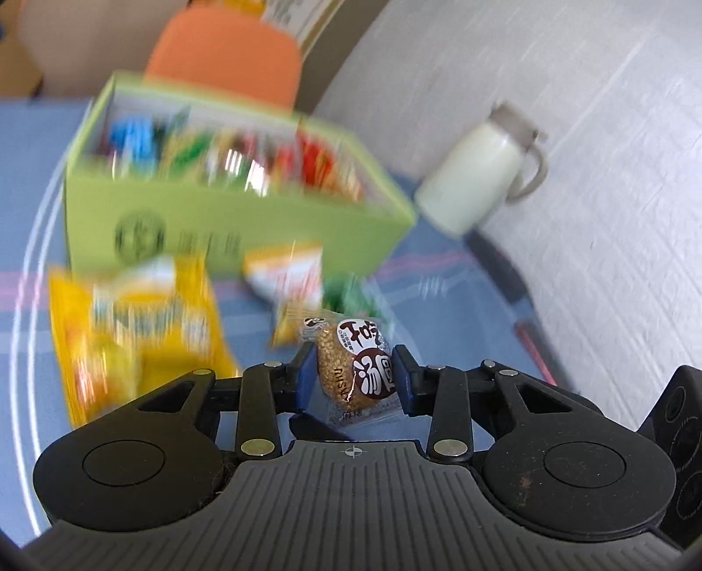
Prompt: What's the distance between point (580, 343) and point (307, 258)? In centimeters, please.
Response: 52.5

Prompt: Depth order question: does point (484, 44) come after point (421, 94) going away from the camera? True or false?
Response: False

Prompt: Find the distance between point (165, 127) and the camera. In centimeters, please.
Response: 22.9

Prompt: Of point (307, 258) and point (409, 193), which lies nearer to the camera?
Response: point (307, 258)

Prompt: Give the 3D distance separating point (484, 44) and point (421, 94). In centimeters, please.
Response: 22.0

